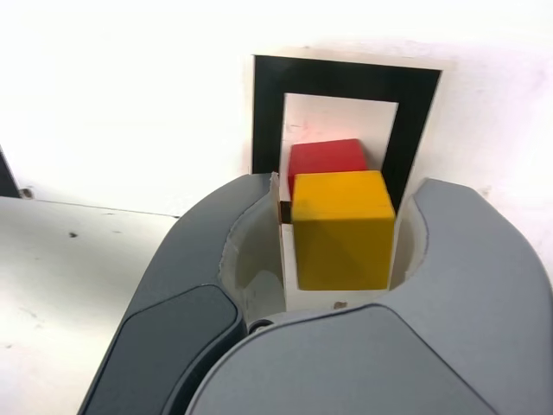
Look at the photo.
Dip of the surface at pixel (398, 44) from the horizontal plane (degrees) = 0
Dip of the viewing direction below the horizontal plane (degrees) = 57
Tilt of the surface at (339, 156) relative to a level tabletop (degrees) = 87
